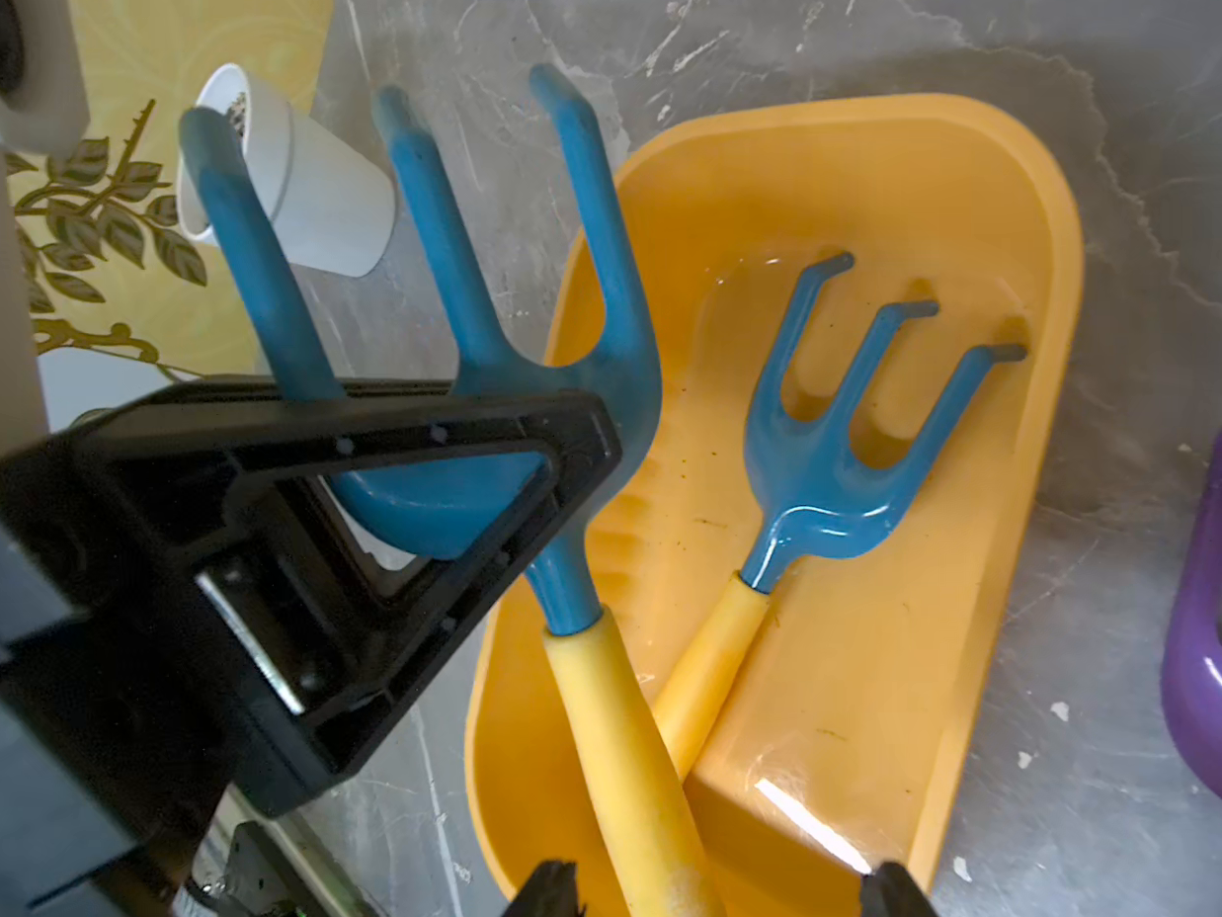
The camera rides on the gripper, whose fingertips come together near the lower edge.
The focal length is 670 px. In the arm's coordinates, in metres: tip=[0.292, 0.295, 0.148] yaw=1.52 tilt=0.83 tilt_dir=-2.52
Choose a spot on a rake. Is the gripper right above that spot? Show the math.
Rake: at (620, 734)
Spot straight below the gripper: (962, 751)
Gap right in the image ≈ -0.048 m
Gap up in the image ≈ 0.014 m
Image right, in the arm's axes = (cos(yaw), sin(yaw)) = (cos(1.52), sin(1.52)) = (0.051, 0.999)
Image up, in the arm's axes = (-sin(yaw), cos(yaw)) = (-0.999, 0.051)
Move = gap right * image right + gap up * image up = -0.048 * (0.051, 0.999) + 0.014 * (-0.999, 0.051) = (-0.016, -0.047) m
Goal = tip + move = (0.292, 0.295) + (-0.016, -0.047) = (0.276, 0.248) m
Distance to move = sqrt((-0.016)^2 + (-0.047)^2) = 0.050 m
Lined up (within 0.02 m)? 0.050 >= 0.02, so no
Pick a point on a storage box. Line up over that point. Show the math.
Storage box: at (920, 118)
Spot straight below the gripper: (962, 751)
Gap right in the image ≈ 0.015 m (measured parallel to the ground, though from here the point appears left of the landing spot)
Gap up in the image ≈ 0.154 m
Image right, in the arm's axes = (cos(yaw), sin(yaw)) = (cos(1.52), sin(1.52)) = (0.051, 0.999)
Image up, in the arm's axes = (-sin(yaw), cos(yaw)) = (-0.999, 0.051)
Move = gap right * image right + gap up * image up = 0.015 * (0.051, 0.999) + 0.154 * (-0.999, 0.051) = (-0.153, 0.023) m
Goal = tip + move = (0.292, 0.295) + (-0.153, 0.023) = (0.139, 0.318) m
Distance to move = sqrt((-0.153)^2 + 0.023^2) = 0.155 m
Lined up to begin with (within 0.02 m)? 0.155 >= 0.02, so no
